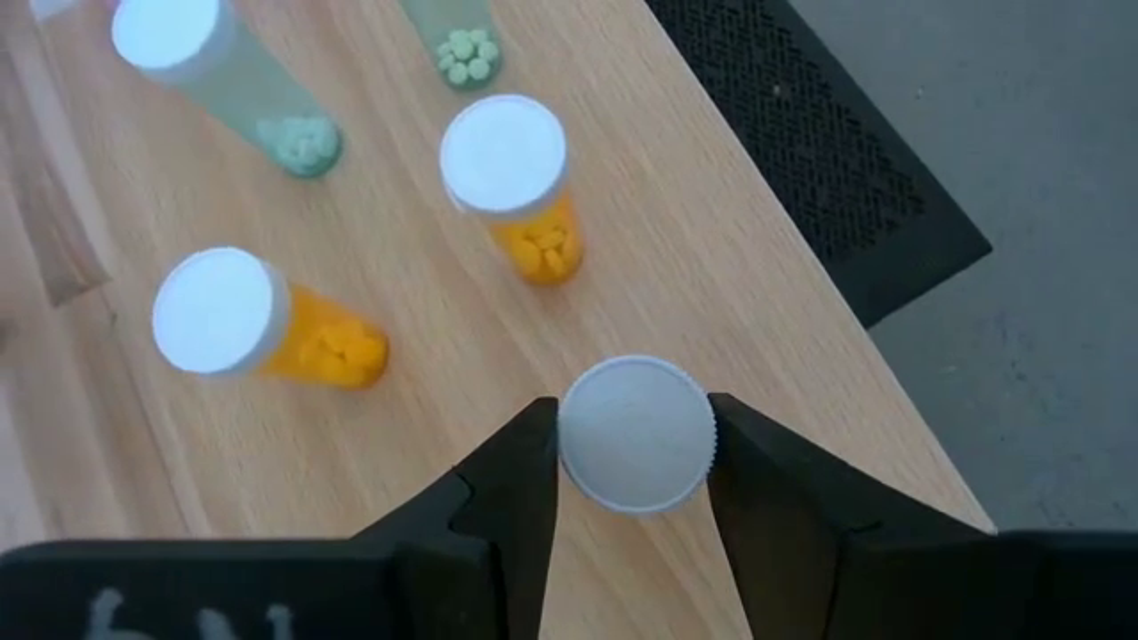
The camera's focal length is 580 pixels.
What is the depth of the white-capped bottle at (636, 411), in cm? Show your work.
Physical span ~ 2.8 cm
Endpoints: (636, 354), (636, 512)
Apparent span = 512 - 354 = 158 px
Distance = focal length * physical span / apparent span = 580 * 2.8 / 158 = 10.3 cm
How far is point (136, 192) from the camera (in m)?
0.20
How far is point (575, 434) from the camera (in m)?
0.10
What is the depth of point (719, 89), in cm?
63.7
